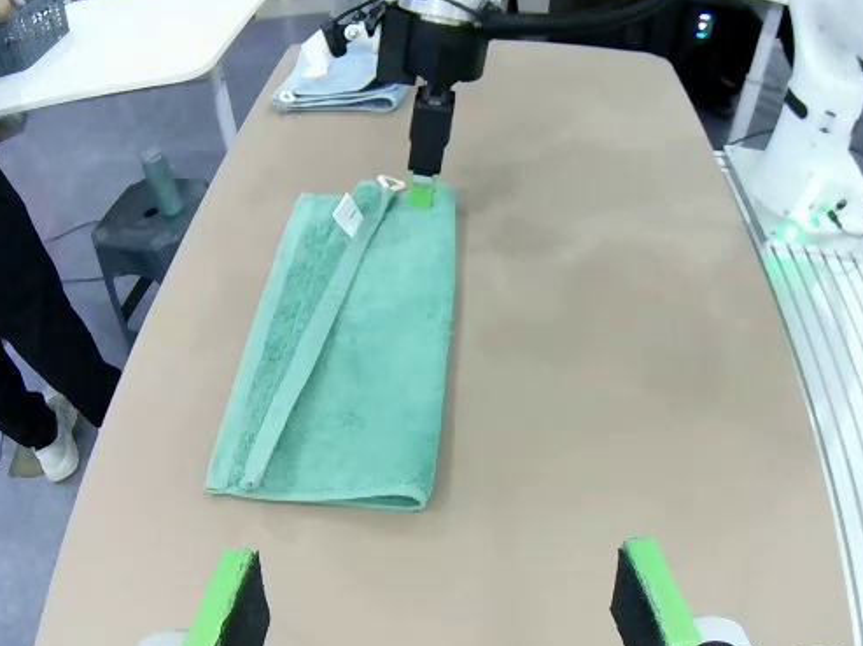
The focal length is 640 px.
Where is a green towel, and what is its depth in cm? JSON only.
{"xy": [333, 414], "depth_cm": 48.9}
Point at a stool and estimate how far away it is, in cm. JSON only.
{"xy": [135, 238], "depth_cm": 132.1}
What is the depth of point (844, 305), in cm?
74.7
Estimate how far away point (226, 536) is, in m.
0.43
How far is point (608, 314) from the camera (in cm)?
54.8
